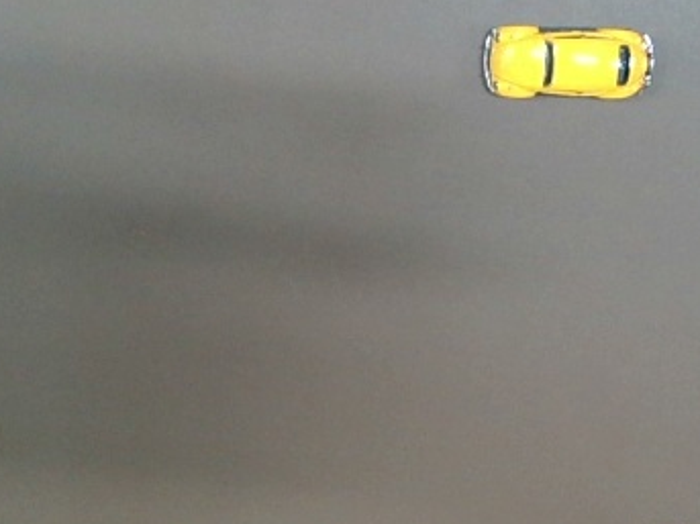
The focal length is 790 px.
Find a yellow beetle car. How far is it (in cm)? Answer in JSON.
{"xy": [531, 60], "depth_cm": 50.3}
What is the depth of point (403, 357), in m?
0.599
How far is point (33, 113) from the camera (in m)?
0.549
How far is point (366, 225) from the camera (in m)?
0.571
